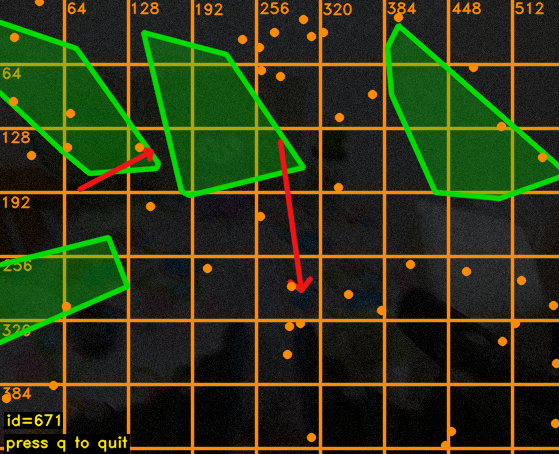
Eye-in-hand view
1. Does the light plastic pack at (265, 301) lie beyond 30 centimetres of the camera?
No
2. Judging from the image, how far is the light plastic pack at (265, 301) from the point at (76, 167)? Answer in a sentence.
The estimated distance from the point at (76, 167) to the light plastic pack at (265, 301) is 47.0 centimetres.
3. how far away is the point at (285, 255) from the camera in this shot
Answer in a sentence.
Judging by eye, the point at (285, 255) is 50.5 centimetres from the camera.
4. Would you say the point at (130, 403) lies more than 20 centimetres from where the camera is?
Yes
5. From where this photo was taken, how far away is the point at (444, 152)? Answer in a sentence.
In this image, the depth of the point at (444, 152) is roughly 75.2 centimetres.
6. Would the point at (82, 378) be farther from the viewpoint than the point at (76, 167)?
No
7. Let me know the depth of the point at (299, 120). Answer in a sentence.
The depth at the point at (299, 120) is 67.6 centimetres.
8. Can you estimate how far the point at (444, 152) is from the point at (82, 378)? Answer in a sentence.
A straight line from the point at (82, 378) to the point at (444, 152) would be 92.1 centimetres long.
